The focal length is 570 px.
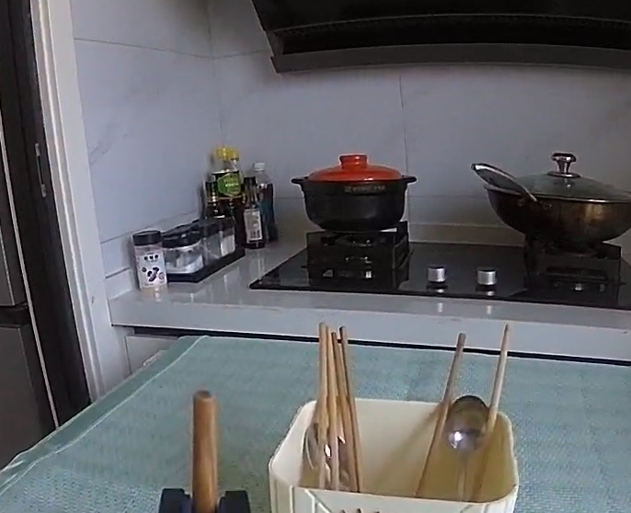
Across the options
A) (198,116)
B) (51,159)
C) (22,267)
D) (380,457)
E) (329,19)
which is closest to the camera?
(380,457)

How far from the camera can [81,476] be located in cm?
53.0

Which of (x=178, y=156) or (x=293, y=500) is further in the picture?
(x=178, y=156)

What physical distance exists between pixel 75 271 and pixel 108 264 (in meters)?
0.079

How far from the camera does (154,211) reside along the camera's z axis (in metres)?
1.160

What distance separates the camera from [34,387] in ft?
3.398

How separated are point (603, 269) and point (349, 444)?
2.482 feet

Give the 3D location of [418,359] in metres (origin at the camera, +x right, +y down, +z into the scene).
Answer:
(0.151, 0.145, 0.805)

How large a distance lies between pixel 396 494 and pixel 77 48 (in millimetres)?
901

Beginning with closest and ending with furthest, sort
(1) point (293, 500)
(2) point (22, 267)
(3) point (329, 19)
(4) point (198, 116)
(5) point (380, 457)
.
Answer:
(1) point (293, 500) < (5) point (380, 457) < (2) point (22, 267) < (3) point (329, 19) < (4) point (198, 116)

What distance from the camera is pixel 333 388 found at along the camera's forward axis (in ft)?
1.437

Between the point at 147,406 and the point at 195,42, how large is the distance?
0.994 m

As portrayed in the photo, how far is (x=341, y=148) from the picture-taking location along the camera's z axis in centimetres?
140.7

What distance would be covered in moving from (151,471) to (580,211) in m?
0.796

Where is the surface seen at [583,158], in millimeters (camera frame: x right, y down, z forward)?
(649, -253, 1241)

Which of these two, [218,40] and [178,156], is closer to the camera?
[178,156]

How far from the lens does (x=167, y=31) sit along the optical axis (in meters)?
1.225

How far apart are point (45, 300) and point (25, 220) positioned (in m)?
0.158

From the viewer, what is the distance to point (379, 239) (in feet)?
3.703

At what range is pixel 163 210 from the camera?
1.196 m

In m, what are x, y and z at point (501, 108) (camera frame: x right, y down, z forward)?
(0.453, -0.363, 1.278)

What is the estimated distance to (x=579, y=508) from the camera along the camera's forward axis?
1.512 ft

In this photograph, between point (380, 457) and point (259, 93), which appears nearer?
point (380, 457)
